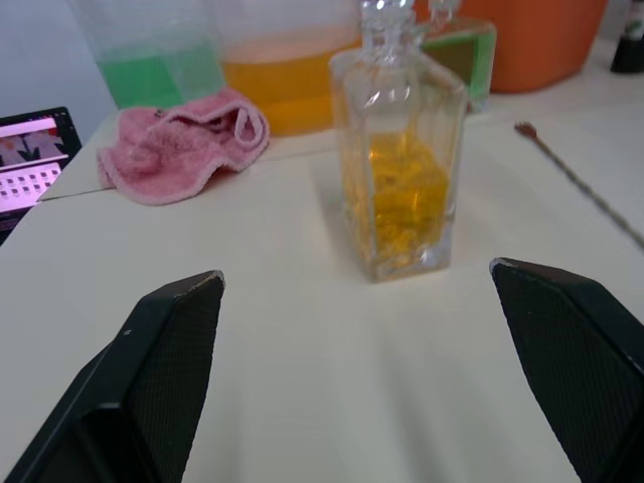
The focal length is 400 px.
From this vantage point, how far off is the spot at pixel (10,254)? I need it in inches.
12.5 in.
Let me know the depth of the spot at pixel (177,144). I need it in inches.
14.6 in.
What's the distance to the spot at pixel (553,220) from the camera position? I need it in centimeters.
26.4 cm.
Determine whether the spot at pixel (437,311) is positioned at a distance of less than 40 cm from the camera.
Yes.
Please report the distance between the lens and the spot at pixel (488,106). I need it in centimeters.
44.4 cm.
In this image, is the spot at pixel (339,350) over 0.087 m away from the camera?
Yes.
